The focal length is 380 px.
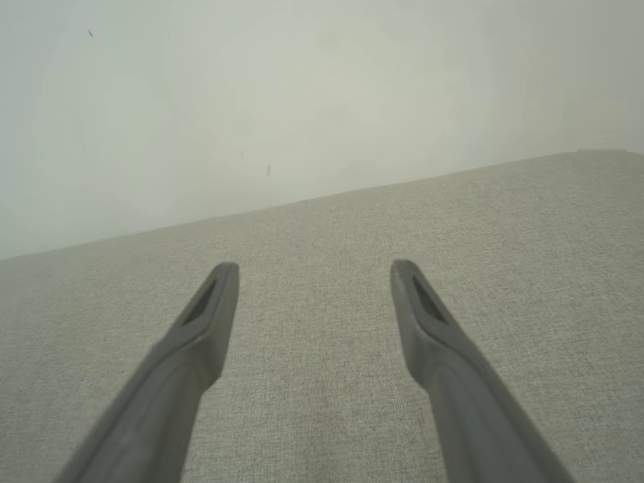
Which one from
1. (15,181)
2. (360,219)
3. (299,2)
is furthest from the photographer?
(15,181)

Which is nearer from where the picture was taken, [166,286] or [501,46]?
[166,286]

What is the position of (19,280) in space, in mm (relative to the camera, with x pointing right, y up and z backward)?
(-344, -45, -432)

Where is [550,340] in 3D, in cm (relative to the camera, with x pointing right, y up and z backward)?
(13.1, -5.7, -21.3)

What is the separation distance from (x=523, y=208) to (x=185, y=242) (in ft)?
1.129

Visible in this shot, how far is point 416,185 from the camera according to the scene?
1.475 feet

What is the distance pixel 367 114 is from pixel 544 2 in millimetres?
264

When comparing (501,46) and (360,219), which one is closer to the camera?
(360,219)

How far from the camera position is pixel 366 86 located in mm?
551

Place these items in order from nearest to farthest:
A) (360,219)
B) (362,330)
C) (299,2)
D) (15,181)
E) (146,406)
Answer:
(146,406) → (362,330) → (360,219) → (299,2) → (15,181)

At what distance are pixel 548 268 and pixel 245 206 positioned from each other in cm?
47.8

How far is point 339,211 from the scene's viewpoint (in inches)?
16.34

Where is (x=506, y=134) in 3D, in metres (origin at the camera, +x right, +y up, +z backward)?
(0.274, 0.159, -0.569)

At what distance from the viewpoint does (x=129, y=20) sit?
1.735 feet

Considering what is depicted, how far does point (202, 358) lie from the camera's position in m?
0.083

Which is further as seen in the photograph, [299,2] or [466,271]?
[299,2]

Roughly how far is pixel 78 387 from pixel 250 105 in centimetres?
43.7

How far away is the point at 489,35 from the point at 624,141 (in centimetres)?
26.6

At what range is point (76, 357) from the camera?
11.23 inches

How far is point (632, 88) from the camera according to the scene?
0.531 metres

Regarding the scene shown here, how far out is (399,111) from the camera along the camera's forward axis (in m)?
0.563

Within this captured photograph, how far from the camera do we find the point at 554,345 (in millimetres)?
210

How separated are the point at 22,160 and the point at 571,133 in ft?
2.804
